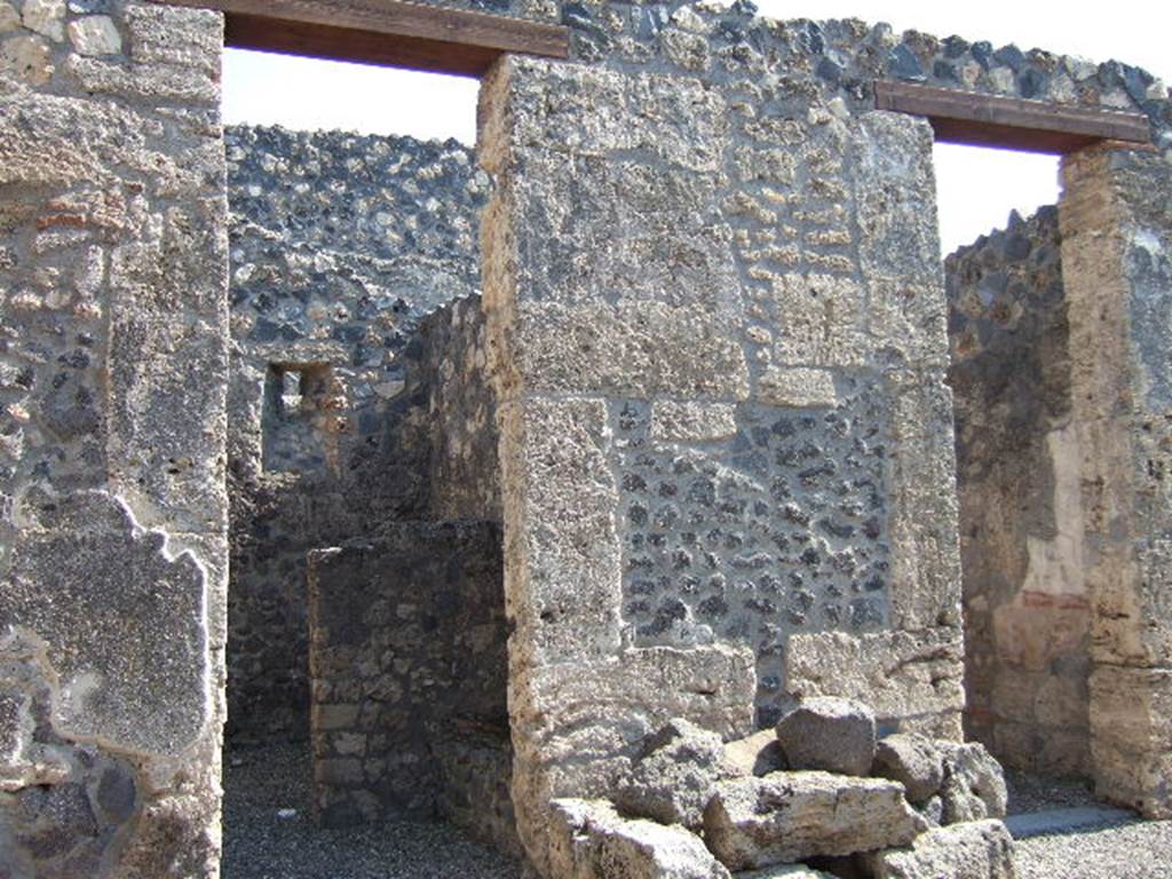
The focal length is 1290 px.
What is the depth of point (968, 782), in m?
4.789
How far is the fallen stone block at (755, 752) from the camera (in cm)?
464.1
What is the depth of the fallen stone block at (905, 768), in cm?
457.4
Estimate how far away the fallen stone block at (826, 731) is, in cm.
450.0
